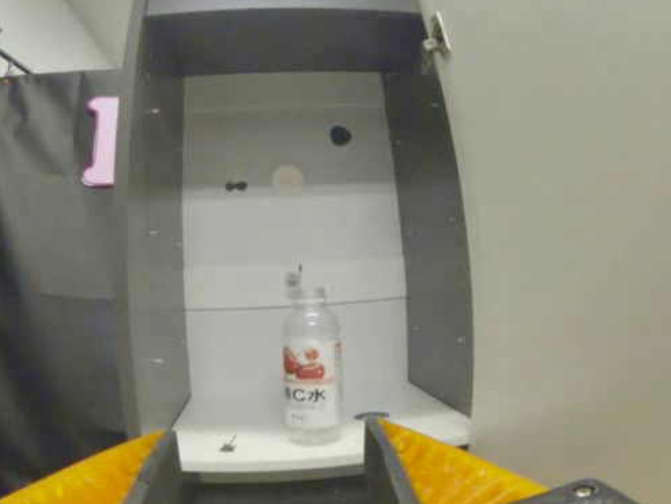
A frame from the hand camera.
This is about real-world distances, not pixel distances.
Compute the norm of the vector from point <95, 176> to point <139, 431>.
Answer:
about 39.0 in
Given point <528, 420> and point <8, 63>, return the one farther from the camera.
Answer:
point <8, 63>
Which is the far one, point <22, 121> or point <204, 75>?
Answer:
point <22, 121>
Depth to point <95, 176>, please.
Answer:
about 43.3 in
Find out if point <101, 330> is farther than 24 in from the camera
Yes or no?
Answer:
yes
How far apart, point to point, are point <528, 420> and point <8, 63>?
Answer:
about 68.8 in
